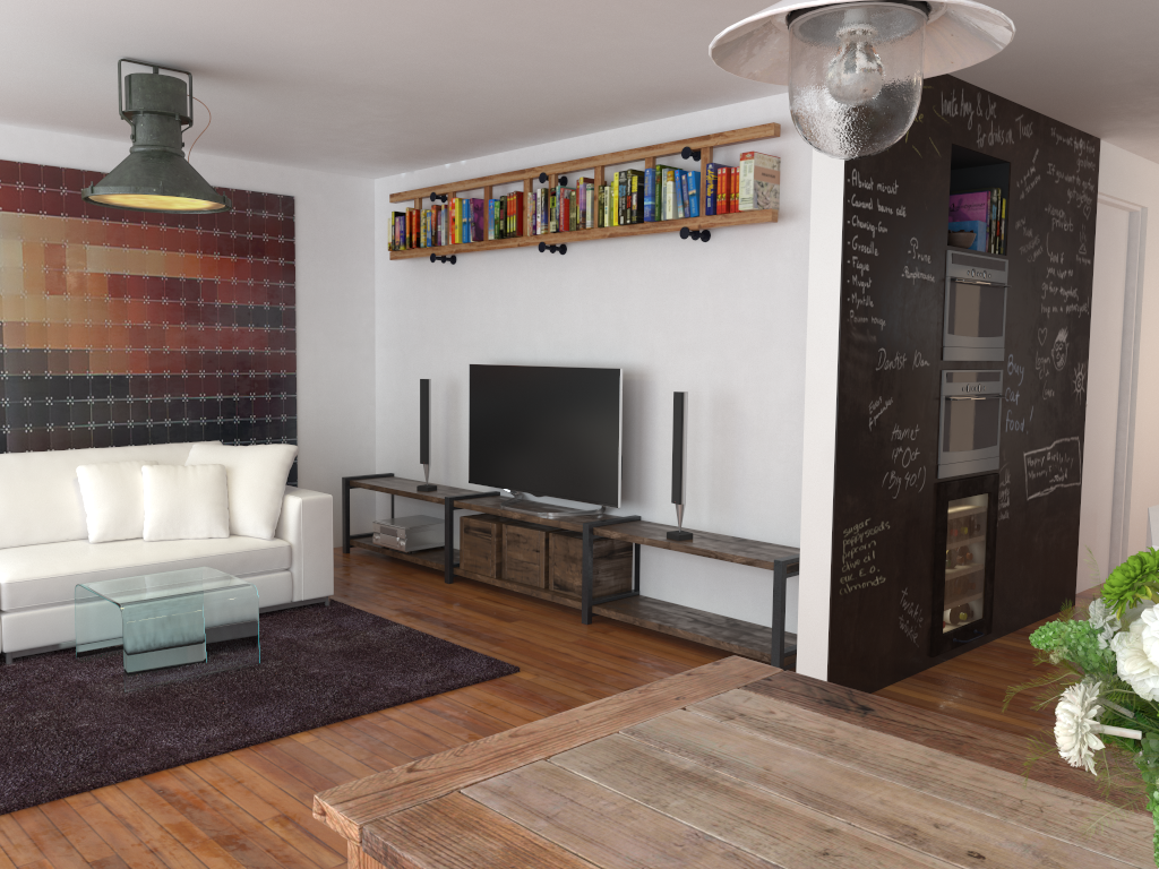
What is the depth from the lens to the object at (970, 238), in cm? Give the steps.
Edges: (947, 235), (988, 235)
Actual size across the view ≈ 18.1 cm
Apparent size = 988 − 947 = 41 px
Focal length ≈ 1000 px
Depth = focal length × actual size ÷ apparent size = 1000 × 18.1 ÷ 41 = 441.5 cm
